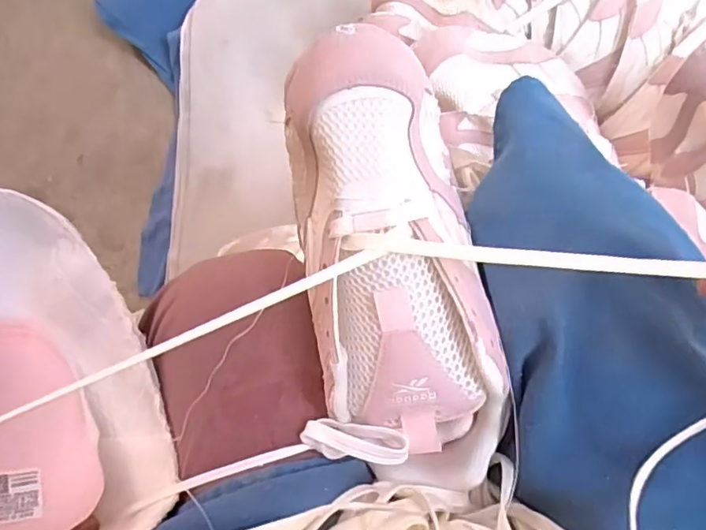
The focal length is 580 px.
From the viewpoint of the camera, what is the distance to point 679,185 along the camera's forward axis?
1.700ft

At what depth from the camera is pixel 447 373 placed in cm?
26.4

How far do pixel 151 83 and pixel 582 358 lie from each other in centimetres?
66.1

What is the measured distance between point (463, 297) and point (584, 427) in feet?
0.288

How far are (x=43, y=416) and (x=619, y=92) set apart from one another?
0.547 m

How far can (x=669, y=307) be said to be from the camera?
0.901 feet

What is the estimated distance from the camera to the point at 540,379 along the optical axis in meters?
0.281

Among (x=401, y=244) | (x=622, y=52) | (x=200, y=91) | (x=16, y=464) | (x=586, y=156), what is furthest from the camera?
(x=200, y=91)

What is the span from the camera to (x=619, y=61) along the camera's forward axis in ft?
1.825

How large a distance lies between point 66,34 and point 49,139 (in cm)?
14.5

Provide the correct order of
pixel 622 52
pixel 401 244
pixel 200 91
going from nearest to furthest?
pixel 401 244 → pixel 622 52 → pixel 200 91

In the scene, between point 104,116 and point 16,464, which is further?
point 104,116

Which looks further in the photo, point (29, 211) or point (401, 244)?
point (29, 211)

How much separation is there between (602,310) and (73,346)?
273mm

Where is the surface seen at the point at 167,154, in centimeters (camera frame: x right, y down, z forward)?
(-23.7, -14.1, 73.6)

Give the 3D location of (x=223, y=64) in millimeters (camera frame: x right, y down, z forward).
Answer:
(-161, -250, 718)

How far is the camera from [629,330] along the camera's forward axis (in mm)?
271

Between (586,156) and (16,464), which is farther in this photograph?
(586,156)

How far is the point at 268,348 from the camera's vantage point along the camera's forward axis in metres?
0.290

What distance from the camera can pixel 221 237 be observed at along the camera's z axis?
0.724m

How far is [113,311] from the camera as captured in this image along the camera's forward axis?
0.987 ft

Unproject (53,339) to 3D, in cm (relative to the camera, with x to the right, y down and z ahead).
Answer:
(-16.4, 4.1, 31.6)

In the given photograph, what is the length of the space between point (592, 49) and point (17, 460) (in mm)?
574
